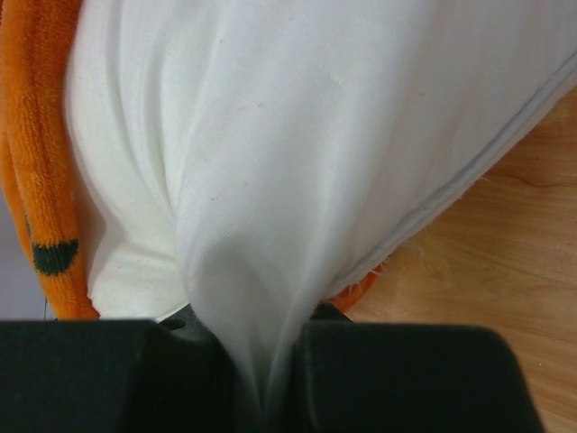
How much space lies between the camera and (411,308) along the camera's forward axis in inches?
10.96

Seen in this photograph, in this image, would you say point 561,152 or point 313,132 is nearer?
point 313,132

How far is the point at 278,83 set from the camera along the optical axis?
0.103m

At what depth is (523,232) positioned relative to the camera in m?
0.234

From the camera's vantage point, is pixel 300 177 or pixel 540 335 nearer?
pixel 300 177

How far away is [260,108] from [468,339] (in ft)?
0.276

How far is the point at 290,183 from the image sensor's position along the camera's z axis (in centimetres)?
9.7

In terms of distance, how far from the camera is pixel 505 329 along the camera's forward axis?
239mm

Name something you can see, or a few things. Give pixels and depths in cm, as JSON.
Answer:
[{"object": "pillowcase", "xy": [261, 153], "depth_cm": 9.9}]

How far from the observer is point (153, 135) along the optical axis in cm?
12.2

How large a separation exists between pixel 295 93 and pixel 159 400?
88 millimetres

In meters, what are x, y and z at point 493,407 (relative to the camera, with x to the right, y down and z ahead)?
(0.018, 0.016, 0.030)

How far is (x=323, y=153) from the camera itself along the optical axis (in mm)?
100

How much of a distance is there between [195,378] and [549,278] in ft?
0.841

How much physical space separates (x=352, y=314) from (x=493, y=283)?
11.6 centimetres

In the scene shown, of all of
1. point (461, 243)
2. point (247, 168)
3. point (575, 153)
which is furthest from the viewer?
point (461, 243)

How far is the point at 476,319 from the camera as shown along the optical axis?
25.0cm

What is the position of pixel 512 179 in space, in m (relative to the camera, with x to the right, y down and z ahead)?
(0.155, -0.023, 0.237)
